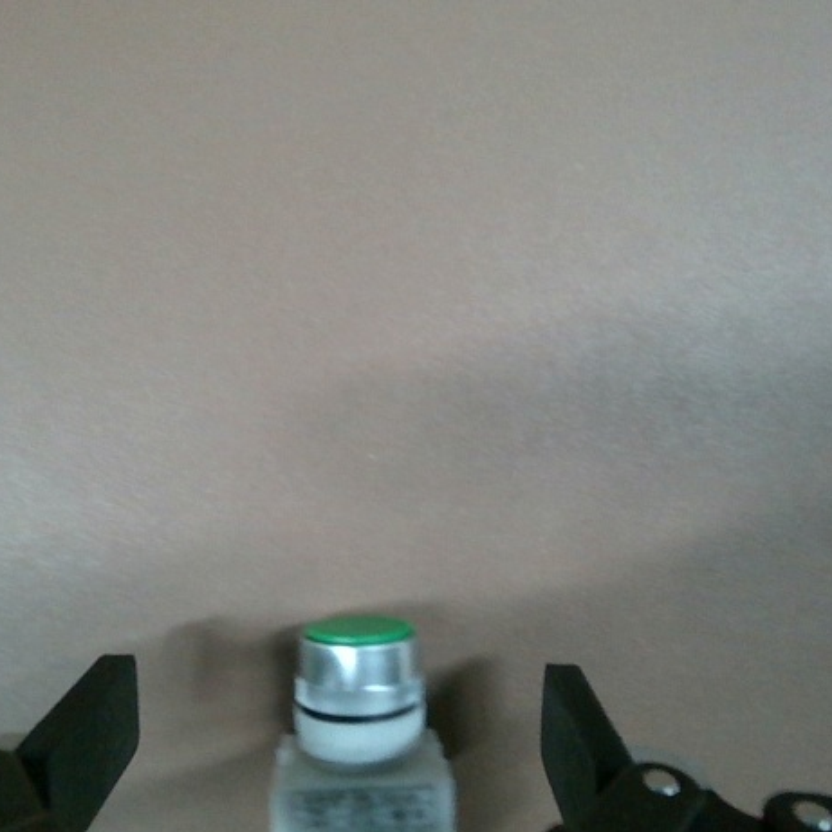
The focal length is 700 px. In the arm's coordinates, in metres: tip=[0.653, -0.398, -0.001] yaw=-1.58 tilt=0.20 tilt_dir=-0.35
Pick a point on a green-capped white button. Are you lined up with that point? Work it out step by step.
Green-capped white button: at (356, 715)
Where the gripper would land: (340, 705)
Error right in the picture: about 0.003 m
Error up in the picture: about 0.005 m
Picture right, in the arm's axes = (cos(yaw), sin(yaw)) = (cos(-1.58), sin(-1.58)) = (-0.009, -1.000)
Picture up, in the arm's axes = (-sin(yaw), cos(yaw)) = (1.000, -0.009)
Move = error right * picture right + error up * picture up = 0.003 * (-0.009, -1.000) + 0.005 * (1.000, -0.009) = (0.005, -0.003) m
Target = tip + move = (0.653, -0.398) + (0.005, -0.003) = (0.658, -0.401) m
Distance to move = sqrt(0.005^2 + (-0.003)^2) = 0.006 m
Lined up (within 0.02 m)? 0.006 < 0.02, so yes
